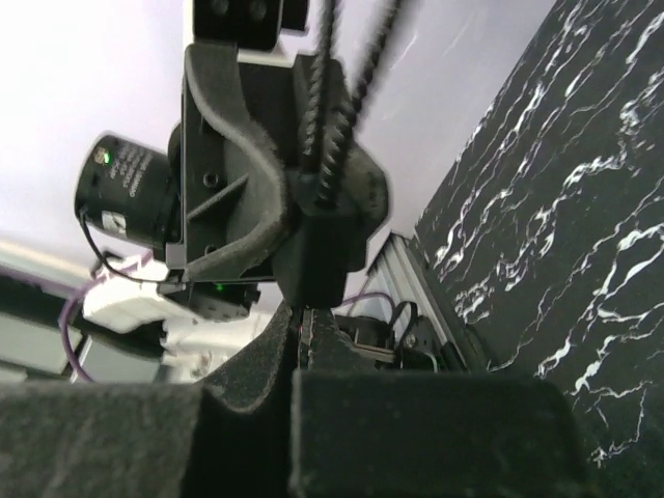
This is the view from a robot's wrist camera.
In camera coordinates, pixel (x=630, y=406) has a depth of 12.7 in.
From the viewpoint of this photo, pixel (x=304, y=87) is 7.6 in away.
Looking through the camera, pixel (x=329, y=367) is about 3.3 in away.
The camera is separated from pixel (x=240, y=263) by 5.7 in.
